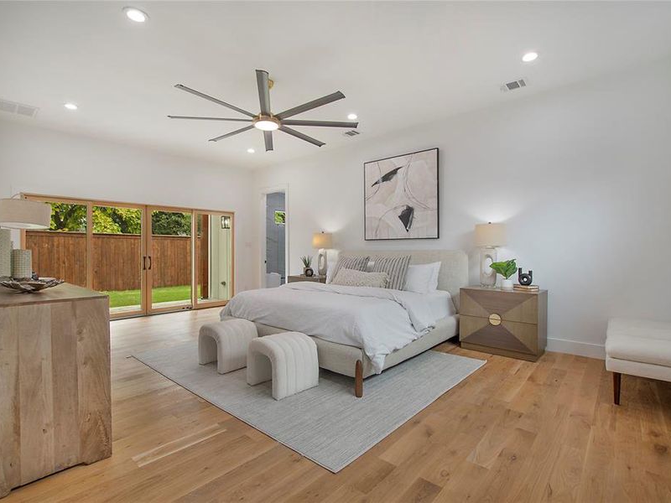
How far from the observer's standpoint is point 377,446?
6.76 feet

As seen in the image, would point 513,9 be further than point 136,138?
No

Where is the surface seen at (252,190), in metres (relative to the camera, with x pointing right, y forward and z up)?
(-1.85, 7.79, 1.36)

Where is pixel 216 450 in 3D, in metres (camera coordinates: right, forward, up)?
(-0.69, 2.02, -1.16)

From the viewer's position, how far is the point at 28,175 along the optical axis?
498 cm

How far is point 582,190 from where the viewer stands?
3.72m

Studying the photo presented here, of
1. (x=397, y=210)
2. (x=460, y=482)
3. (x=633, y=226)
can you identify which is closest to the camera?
(x=460, y=482)

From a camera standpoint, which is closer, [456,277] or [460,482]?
[460,482]

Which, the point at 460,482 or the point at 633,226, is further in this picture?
the point at 633,226

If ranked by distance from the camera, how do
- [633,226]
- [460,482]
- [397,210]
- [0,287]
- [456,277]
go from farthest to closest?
1. [397,210]
2. [456,277]
3. [633,226]
4. [0,287]
5. [460,482]

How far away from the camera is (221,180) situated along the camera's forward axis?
723 cm

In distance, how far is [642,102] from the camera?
135 inches

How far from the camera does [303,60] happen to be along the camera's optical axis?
3251 millimetres

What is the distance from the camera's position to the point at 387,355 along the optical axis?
3037 millimetres

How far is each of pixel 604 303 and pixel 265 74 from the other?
398cm

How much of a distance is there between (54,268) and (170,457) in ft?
16.4

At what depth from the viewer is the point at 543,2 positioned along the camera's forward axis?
251 centimetres

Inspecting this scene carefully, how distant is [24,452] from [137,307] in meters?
4.89

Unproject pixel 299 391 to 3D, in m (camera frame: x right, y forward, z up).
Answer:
(-0.29, 2.79, -1.12)

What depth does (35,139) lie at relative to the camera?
16.5 feet

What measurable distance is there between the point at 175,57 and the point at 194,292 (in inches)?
181

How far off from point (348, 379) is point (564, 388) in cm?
181

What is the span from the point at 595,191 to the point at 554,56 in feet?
4.70
